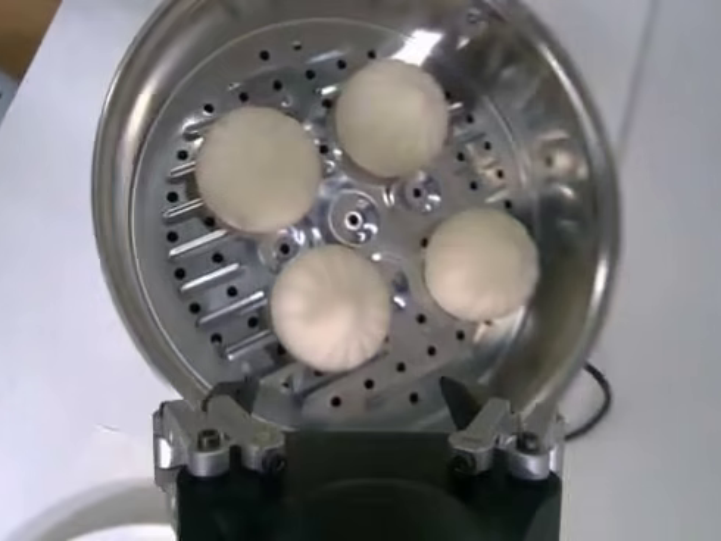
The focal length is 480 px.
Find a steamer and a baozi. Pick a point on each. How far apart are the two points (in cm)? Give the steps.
Steamer: pixel (133, 119), depth ~ 25.2 cm
Baozi: pixel (328, 305), depth ~ 26.8 cm
Offset in the image plane ~ 14.2 cm
Depth offset = 26.8 - 25.2 = 1.6 cm
Distance = sqrt(offset in the image plane**2 + depth offset**2) = sqrt(14.2**2 + 1.6**2) = 14.3 cm
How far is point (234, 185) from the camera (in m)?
0.27
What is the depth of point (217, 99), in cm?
31.1
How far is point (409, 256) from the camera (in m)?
0.33
